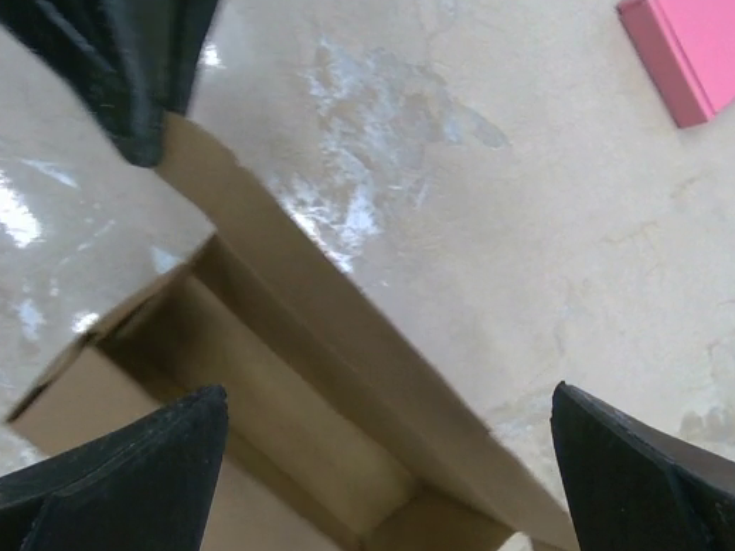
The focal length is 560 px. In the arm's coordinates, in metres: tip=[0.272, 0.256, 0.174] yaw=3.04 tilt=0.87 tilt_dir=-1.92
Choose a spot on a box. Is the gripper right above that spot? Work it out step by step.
Box: at (707, 36)
Where the gripper would land: (316, 352)
Gap right in the image: about 0.230 m
Gap up in the image: about 0.181 m
Image right, in the arm's axes = (cos(yaw), sin(yaw)) = (cos(3.04), sin(3.04)) = (-0.995, 0.101)
Image up, in the arm's axes = (-sin(yaw), cos(yaw)) = (-0.101, -0.995)
Move = gap right * image right + gap up * image up = 0.230 * (-0.995, 0.101) + 0.181 * (-0.101, -0.995) = (-0.247, -0.157) m
New position = tip + move = (0.272, 0.256) + (-0.247, -0.157) = (0.025, 0.099) m
Length of the move = sqrt((-0.247)^2 + (-0.157)^2) = 0.293 m
Lined up (within 0.02 m)? 0.293 >= 0.02, so no
